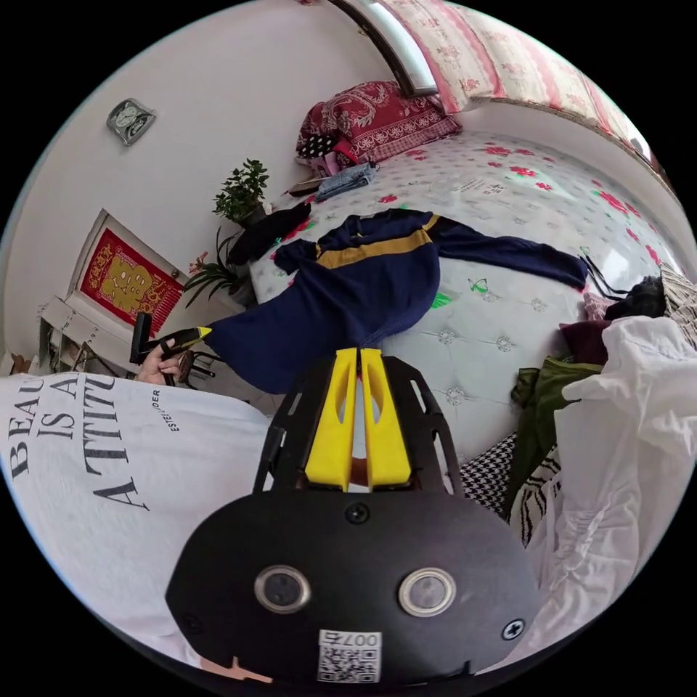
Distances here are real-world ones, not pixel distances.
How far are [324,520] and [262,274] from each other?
3.629ft

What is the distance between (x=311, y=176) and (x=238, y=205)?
0.926 m

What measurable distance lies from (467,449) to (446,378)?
15.3 centimetres

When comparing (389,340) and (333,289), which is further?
(333,289)

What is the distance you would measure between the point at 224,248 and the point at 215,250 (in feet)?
0.358

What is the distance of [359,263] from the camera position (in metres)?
0.665

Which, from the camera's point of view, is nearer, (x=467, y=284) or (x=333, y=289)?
(x=467, y=284)

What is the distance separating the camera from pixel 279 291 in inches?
31.72

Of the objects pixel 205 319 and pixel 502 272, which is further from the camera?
pixel 205 319

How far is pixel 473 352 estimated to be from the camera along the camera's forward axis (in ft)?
1.313

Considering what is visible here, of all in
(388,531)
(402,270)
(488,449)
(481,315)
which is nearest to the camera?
(388,531)

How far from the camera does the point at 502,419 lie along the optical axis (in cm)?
32.4

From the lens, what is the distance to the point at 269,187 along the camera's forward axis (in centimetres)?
144.9

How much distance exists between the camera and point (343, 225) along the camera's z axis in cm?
78.3

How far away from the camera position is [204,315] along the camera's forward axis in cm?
214.6

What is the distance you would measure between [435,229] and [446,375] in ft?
1.710

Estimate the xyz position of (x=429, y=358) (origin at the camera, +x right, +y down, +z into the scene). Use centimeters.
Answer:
(18.0, 0.8, 43.8)

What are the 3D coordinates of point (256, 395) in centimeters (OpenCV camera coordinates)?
(-95.4, 41.4, 193.5)

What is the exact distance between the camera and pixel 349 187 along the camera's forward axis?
1.037 meters

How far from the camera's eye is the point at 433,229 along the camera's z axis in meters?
0.598

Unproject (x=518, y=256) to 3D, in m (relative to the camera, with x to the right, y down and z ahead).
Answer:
(0.494, -0.288, 0.434)

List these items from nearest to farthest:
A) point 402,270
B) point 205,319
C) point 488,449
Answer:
1. point 488,449
2. point 402,270
3. point 205,319

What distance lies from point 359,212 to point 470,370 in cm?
90.0
